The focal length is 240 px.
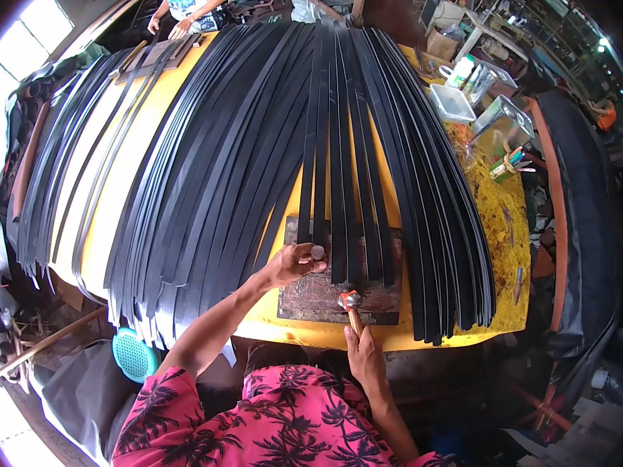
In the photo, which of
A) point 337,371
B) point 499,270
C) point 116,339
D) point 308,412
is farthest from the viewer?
point 116,339

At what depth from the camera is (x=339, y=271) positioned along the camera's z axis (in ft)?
1.77

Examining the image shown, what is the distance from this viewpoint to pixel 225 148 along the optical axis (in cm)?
61.1

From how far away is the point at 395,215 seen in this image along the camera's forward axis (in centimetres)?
59.7

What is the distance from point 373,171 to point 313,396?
22.24 inches

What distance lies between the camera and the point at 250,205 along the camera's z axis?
58.8cm

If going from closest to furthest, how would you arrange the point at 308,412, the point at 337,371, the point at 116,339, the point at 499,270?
1. the point at 308,412
2. the point at 337,371
3. the point at 499,270
4. the point at 116,339

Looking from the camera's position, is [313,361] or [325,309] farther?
[313,361]

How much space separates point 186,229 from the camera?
55.8cm

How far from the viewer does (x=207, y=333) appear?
0.35m

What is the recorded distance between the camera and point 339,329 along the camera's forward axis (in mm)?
543

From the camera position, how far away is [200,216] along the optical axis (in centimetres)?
56.8

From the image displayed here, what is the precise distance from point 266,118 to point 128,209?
0.50m

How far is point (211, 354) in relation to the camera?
36.1cm

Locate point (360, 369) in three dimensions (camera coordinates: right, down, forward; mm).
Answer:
(93, 256, 394)

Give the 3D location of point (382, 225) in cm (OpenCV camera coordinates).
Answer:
(17.8, -2.0, 57.9)

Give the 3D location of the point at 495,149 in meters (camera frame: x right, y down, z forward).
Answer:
(0.685, -0.323, 0.655)

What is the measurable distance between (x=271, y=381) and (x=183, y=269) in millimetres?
346

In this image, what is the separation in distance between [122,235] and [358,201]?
683 mm

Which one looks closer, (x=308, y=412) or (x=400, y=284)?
(x=308, y=412)

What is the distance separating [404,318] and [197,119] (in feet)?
2.71

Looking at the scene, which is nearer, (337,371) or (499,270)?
(337,371)

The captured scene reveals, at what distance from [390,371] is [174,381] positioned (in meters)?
1.35
